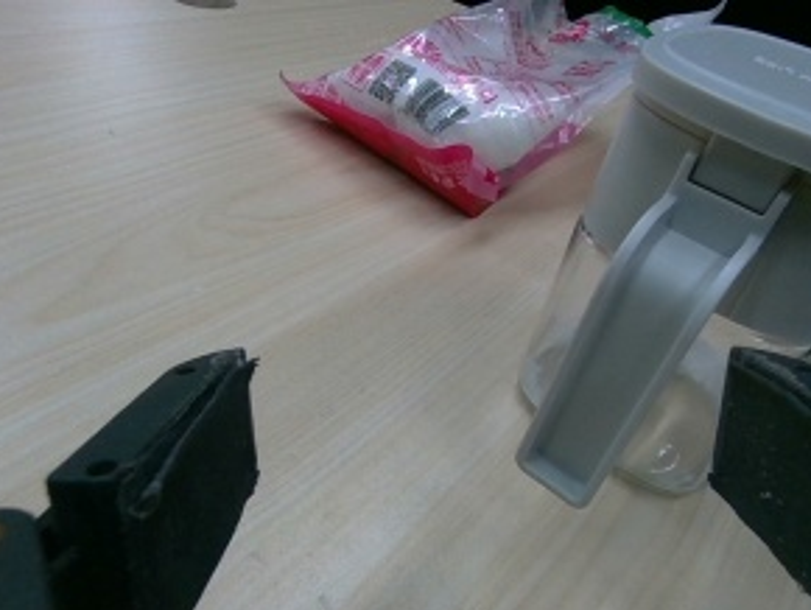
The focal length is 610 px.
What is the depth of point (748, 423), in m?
0.089
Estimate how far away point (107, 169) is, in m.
0.262
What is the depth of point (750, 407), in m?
0.089
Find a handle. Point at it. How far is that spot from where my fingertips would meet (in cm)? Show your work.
Where the fingertips would meet: pixel (491, 376), depth ~ 11.4 cm
Handle: pixel (692, 244), depth ~ 13.1 cm
Forward = object depth - fingertip depth = 13.1 - 11.4 = 1.7 cm
Right of the fingertips ~ 4.5 cm
Down from the fingertips ~ -2.7 cm
Total distance = sqrt(forward**2 + right**2 + down**2) = sqrt(1.7**2 + 4.5**2 + (-2.7)**2) = 5.5 cm
